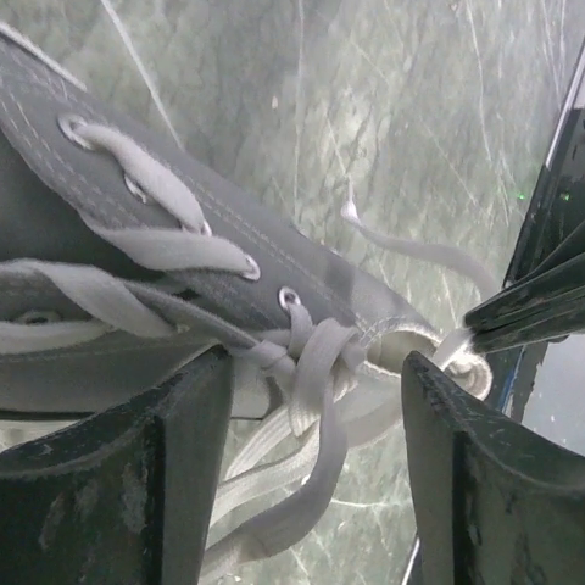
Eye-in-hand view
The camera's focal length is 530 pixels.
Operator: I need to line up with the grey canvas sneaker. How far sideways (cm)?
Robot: Left by 5 centimetres
